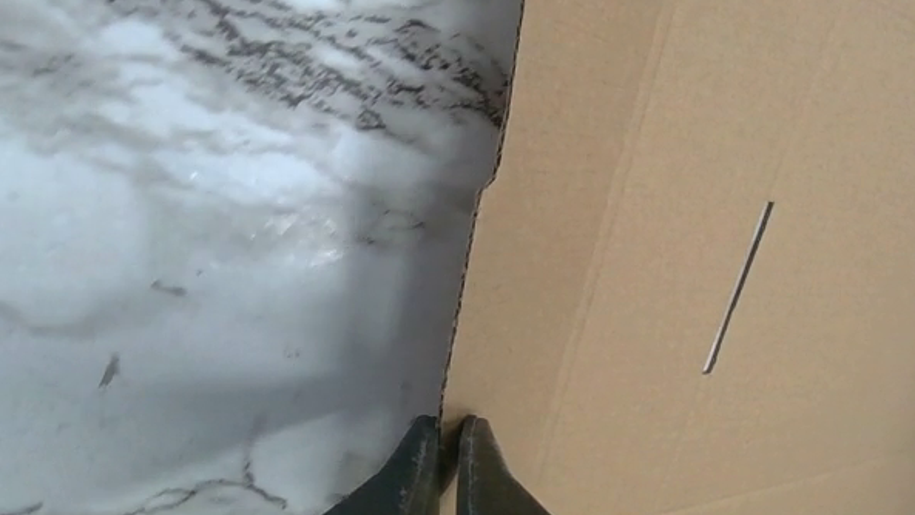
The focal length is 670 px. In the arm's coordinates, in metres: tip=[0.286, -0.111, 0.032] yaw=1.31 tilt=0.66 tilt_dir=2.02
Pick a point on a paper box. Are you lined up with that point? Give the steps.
Paper box: pixel (781, 201)
Spot straight below the gripper: (411, 390)
Error right in the picture ≈ 0.126 m
Error up in the picture ≈ 0.033 m
Picture right, in the arm's axes = (cos(yaw), sin(yaw)) = (cos(1.31), sin(1.31)) = (0.258, 0.966)
Picture up, in the arm's axes = (-sin(yaw), cos(yaw)) = (-0.966, 0.258)
Move = error right × picture right + error up × picture up = 0.126 × (0.258, 0.966) + 0.033 × (-0.966, 0.258) = (0.001, 0.130) m
Goal = tip + move = (0.286, -0.111) + (0.001, 0.130) = (0.287, 0.019) m
Length of the move = √(0.001² + 0.130²) = 0.130 m
Lined up (within 0.02 m)? 0.130 ≥ 0.02, so no
